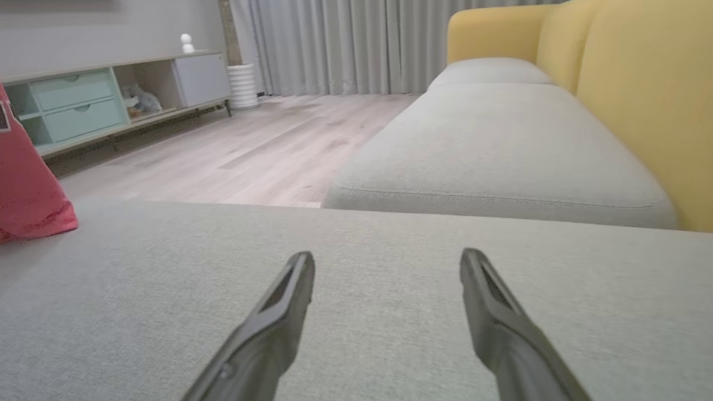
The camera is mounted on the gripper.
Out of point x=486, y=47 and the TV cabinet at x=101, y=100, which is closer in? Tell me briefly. Closer: the TV cabinet at x=101, y=100
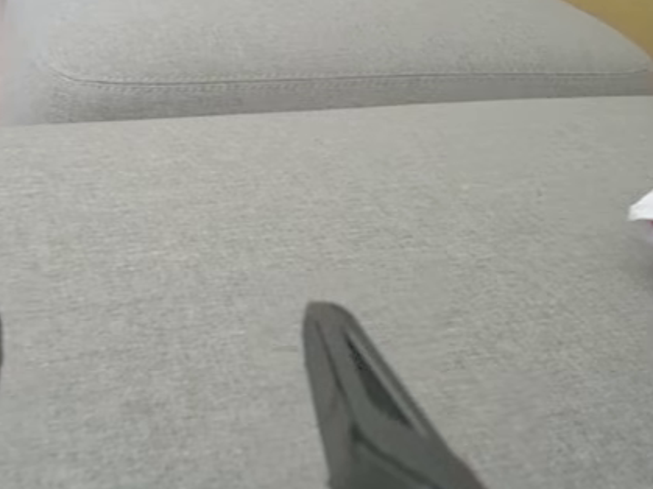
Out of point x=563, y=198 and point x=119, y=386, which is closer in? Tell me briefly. Closer: point x=119, y=386
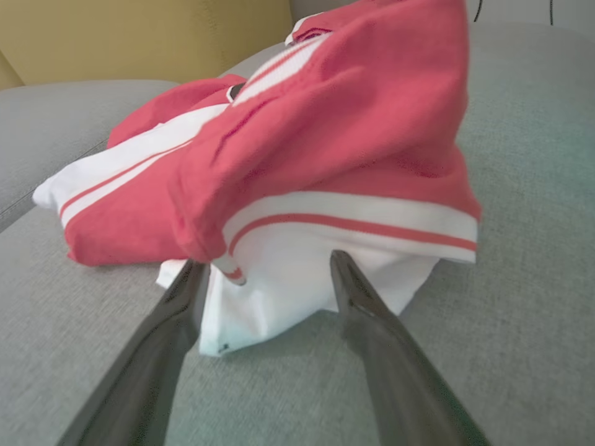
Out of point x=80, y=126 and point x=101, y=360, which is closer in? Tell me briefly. Closer: point x=101, y=360
